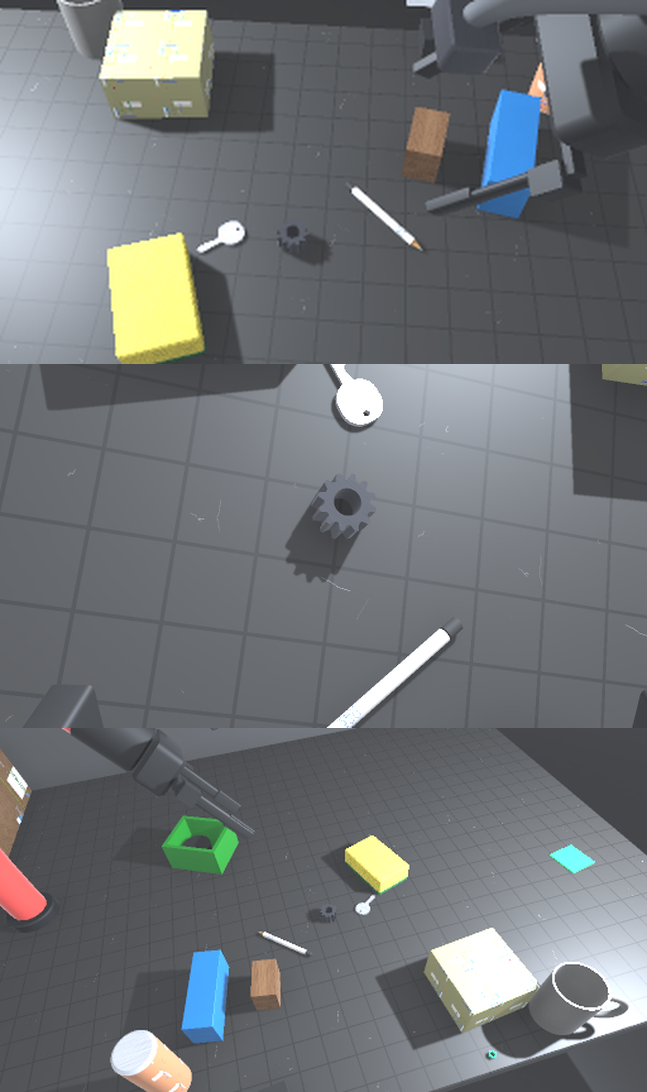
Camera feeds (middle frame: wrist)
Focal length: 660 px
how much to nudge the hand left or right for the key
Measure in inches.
left 0.4

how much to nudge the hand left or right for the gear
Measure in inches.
left 0.4

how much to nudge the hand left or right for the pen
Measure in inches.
right 0.4

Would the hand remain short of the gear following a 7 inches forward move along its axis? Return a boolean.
true

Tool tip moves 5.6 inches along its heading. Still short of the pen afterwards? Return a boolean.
true

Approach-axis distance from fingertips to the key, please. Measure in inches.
11.3

